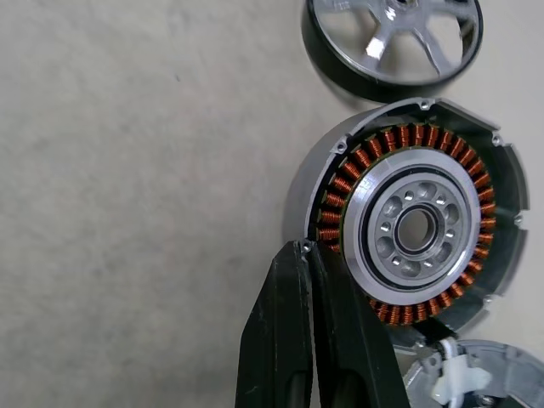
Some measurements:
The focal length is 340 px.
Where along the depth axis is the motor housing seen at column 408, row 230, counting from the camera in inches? From the lens, the motor housing seen at column 408, row 230 is about 4.5 in away.
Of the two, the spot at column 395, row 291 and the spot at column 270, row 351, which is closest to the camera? Weighing the spot at column 395, row 291 against the spot at column 270, row 351 for camera distance, the nearer is the spot at column 270, row 351.
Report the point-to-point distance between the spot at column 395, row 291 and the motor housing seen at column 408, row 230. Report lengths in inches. distance from the spot at column 395, row 291 to the motor housing seen at column 408, row 230 is roughly 0.8 in
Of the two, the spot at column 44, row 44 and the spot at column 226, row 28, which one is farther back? Seen from the camera, of the spot at column 44, row 44 and the spot at column 226, row 28 the further one is the spot at column 226, row 28.
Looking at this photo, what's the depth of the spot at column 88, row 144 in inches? The camera sees the spot at column 88, row 144 at a depth of 4.7 in.
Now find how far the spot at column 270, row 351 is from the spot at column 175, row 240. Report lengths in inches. In the real scene, the spot at column 175, row 240 and the spot at column 270, row 351 are separated by 2.7 in, point to point.
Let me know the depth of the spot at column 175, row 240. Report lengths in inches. The depth at the spot at column 175, row 240 is 4.8 in.
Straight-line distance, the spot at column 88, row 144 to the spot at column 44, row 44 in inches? A string stretched from the spot at column 88, row 144 to the spot at column 44, row 44 would measure 1.6 in.
